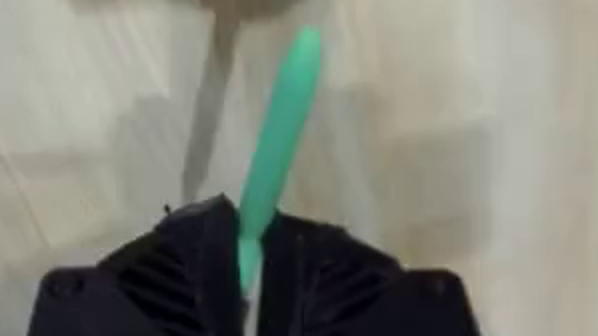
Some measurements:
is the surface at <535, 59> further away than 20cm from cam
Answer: yes
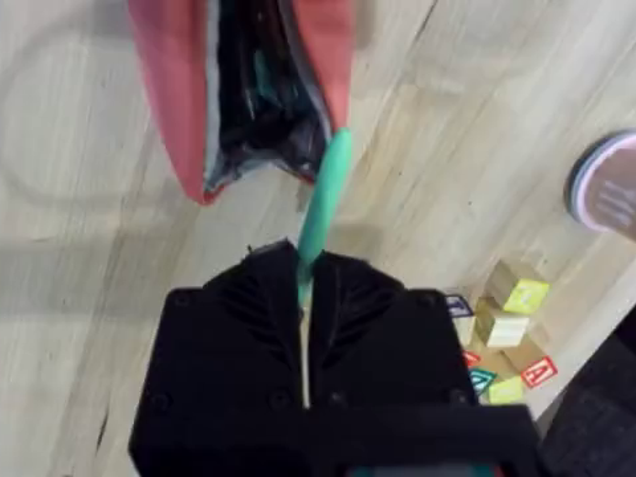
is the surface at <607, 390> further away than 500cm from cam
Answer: no
